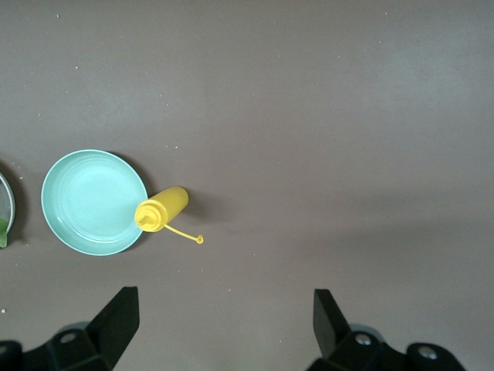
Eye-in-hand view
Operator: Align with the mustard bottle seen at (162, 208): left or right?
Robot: left
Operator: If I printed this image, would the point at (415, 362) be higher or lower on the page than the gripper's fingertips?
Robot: lower
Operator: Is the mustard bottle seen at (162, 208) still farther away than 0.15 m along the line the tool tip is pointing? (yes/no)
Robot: yes
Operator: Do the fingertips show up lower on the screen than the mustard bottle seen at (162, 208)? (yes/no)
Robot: yes
